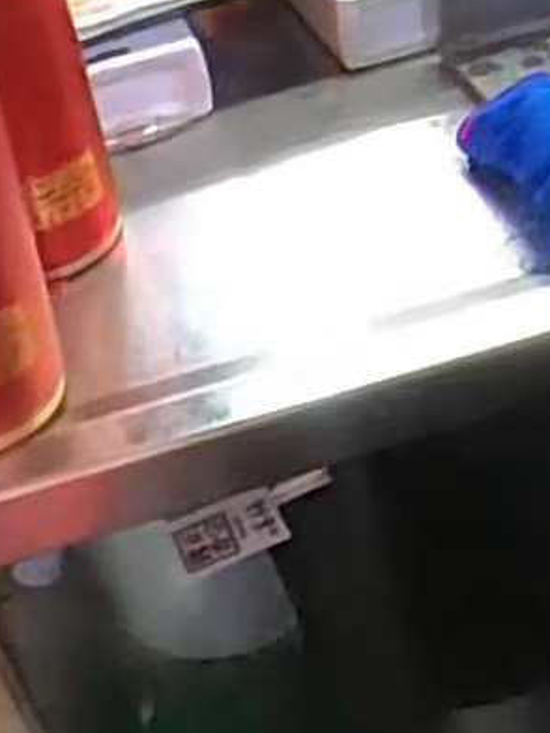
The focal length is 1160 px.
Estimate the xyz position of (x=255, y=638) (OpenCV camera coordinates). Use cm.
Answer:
(-1.7, 25.1, 113.9)

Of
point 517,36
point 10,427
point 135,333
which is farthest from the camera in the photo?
point 517,36

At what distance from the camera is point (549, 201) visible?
0.505m

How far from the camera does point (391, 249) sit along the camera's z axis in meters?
0.546

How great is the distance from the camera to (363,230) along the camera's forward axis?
56.2 centimetres

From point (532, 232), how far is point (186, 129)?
0.719 feet

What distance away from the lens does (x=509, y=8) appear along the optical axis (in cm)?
63.5

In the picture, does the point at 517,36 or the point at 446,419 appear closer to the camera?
the point at 446,419

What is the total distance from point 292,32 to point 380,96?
0.113 metres

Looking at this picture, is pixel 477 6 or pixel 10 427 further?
pixel 477 6

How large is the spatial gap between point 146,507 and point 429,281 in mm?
157

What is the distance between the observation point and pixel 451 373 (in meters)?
0.484

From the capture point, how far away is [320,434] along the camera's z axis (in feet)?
1.601

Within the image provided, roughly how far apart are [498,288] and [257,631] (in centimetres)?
69.3

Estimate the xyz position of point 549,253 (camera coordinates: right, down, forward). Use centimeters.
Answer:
(12.2, -5.0, 51.1)

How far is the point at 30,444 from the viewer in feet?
1.579

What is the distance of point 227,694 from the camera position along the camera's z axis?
3.947 feet

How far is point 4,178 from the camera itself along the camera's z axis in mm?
457

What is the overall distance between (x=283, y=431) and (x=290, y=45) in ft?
1.099

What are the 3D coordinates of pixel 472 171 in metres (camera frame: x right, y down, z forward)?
(0.097, -0.096, 0.559)

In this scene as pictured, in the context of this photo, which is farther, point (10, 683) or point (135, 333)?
point (10, 683)

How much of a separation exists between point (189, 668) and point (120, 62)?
2.405 feet

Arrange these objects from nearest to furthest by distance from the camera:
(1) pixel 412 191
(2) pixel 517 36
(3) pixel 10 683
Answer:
(1) pixel 412 191 < (2) pixel 517 36 < (3) pixel 10 683
